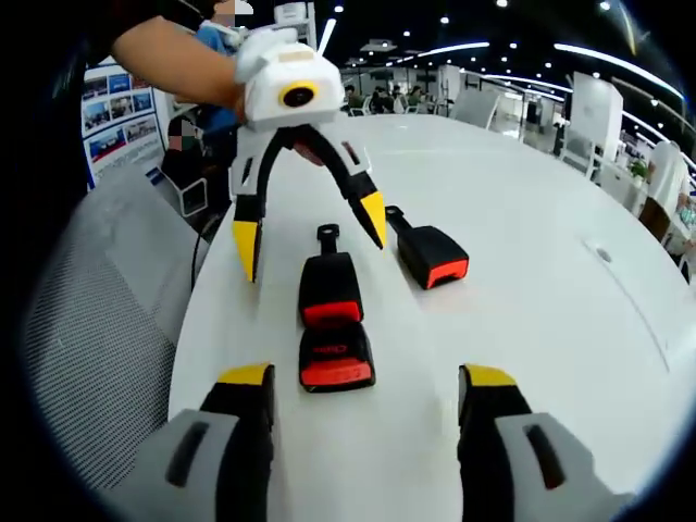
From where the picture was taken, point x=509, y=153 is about 60.1 centimetres away.
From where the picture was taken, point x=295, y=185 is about 42.9 centimetres away.
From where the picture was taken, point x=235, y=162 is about 16.1 centimetres away.
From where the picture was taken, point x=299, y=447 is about 11.5 centimetres away.
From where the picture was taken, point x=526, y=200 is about 33.9 centimetres away.
